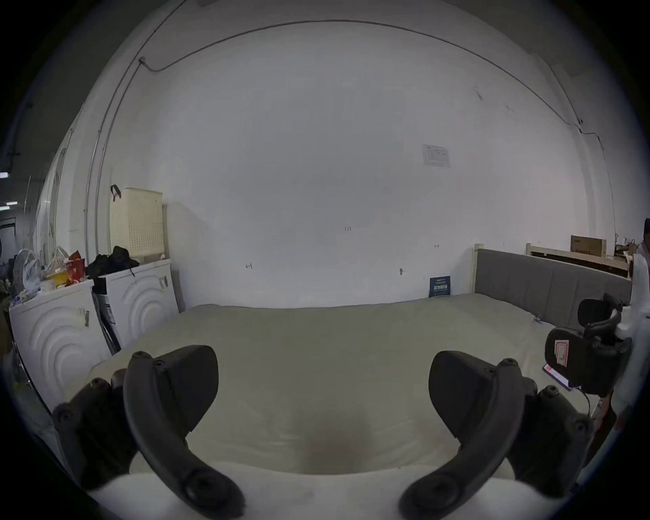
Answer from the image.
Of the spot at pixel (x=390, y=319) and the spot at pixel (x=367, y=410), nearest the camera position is the spot at pixel (x=367, y=410).
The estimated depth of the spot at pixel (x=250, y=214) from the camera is 113 cm.
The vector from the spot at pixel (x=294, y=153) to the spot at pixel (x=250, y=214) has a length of 48 cm.
